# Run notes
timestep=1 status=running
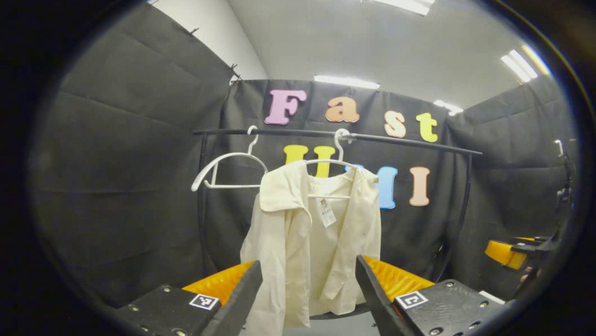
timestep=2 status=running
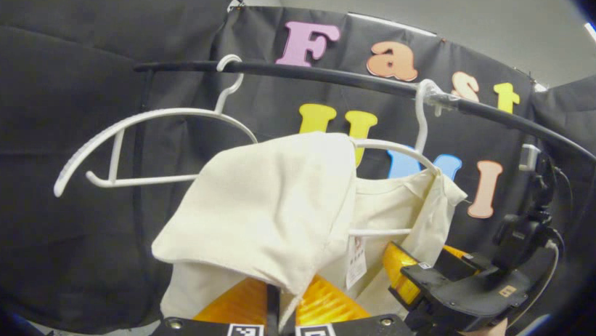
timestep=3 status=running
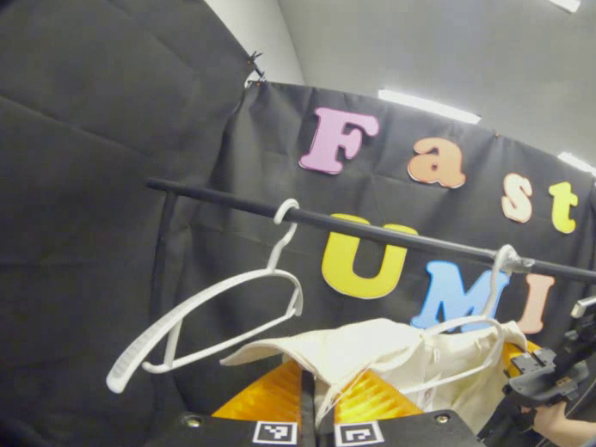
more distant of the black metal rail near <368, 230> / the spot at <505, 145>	the spot at <505, 145>
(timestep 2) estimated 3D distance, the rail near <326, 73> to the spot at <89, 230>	40.3 inches
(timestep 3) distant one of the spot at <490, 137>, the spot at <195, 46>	the spot at <490, 137>
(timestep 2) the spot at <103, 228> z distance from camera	26.7 inches
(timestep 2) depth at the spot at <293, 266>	4.2 inches
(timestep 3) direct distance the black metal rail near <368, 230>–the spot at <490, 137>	46.4 inches
